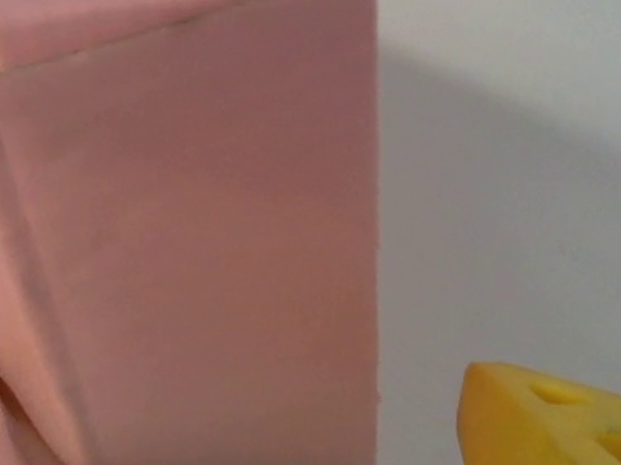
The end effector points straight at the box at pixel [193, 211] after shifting 0cm to the left and 3cm up.
